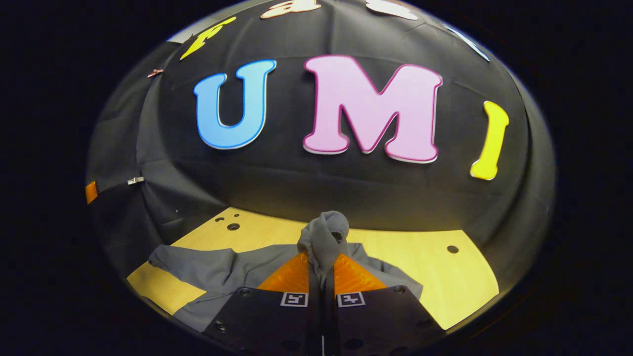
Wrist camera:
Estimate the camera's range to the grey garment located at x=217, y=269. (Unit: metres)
0.308 m
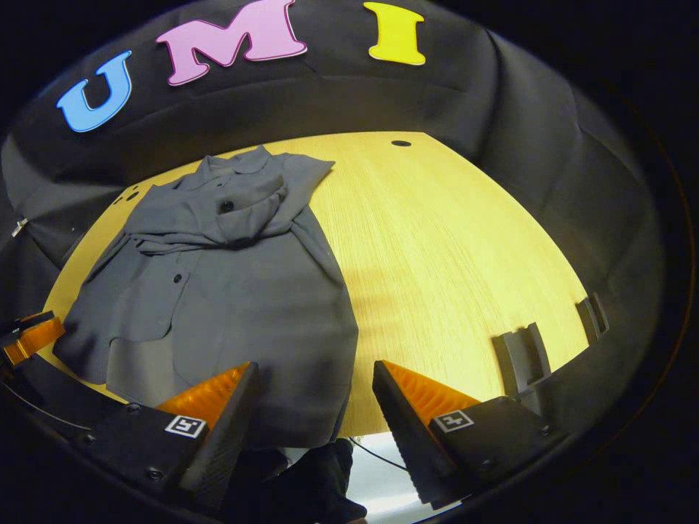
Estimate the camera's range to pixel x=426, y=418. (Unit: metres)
0.074 m
